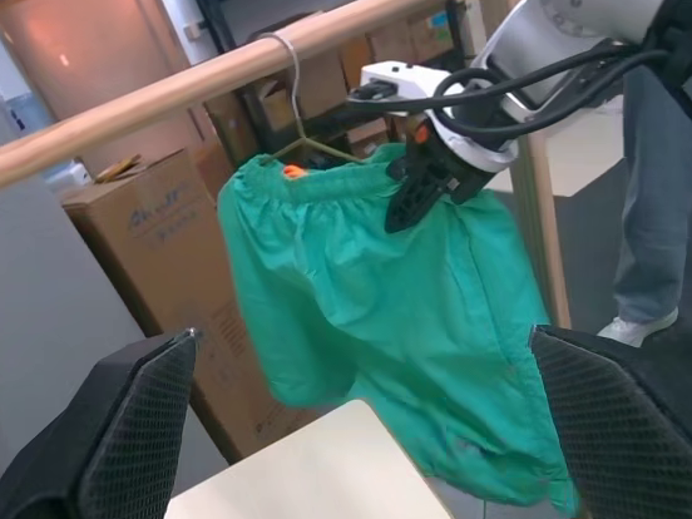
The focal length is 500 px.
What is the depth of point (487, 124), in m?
0.317
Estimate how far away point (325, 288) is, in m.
0.463
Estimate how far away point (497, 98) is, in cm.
30.4
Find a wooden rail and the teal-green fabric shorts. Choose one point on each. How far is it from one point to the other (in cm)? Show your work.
Wooden rail: at (163, 103), depth ≈ 35.5 cm
Teal-green fabric shorts: at (409, 290), depth ≈ 45.6 cm
Offset in the image plane ≈ 23.5 cm
Depth offset = 45.6 - 35.5 = 10.1 cm
Distance = √(offset in the image plane² + depth offset²) = √(23.5² + 10.1²) = 25.6 cm
